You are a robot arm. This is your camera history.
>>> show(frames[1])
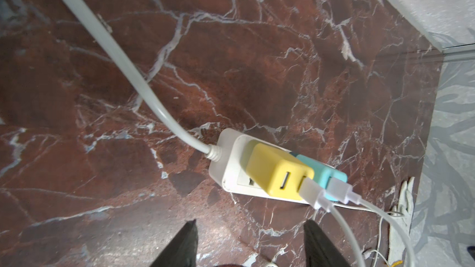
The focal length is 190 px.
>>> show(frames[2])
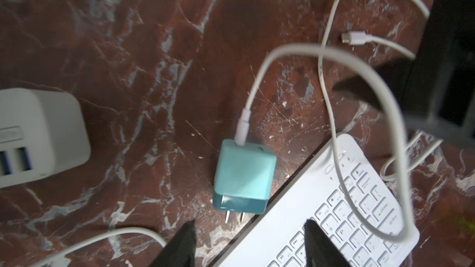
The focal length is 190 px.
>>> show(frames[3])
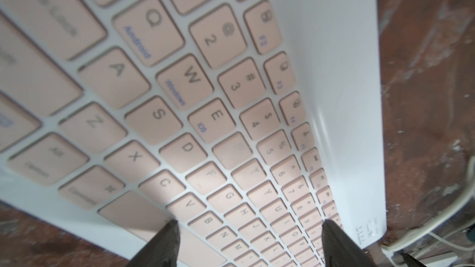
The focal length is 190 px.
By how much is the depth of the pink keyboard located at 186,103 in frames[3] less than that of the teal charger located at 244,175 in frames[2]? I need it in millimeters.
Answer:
64
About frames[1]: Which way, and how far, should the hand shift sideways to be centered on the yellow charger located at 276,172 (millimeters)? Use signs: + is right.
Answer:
18
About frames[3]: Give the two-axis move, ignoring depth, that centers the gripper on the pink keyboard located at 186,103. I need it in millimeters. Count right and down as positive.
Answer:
[-23, -64]
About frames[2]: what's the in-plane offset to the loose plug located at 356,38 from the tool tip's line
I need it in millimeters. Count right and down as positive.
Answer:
[96, -78]
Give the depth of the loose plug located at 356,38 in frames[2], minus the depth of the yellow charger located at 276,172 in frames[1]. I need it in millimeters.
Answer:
44
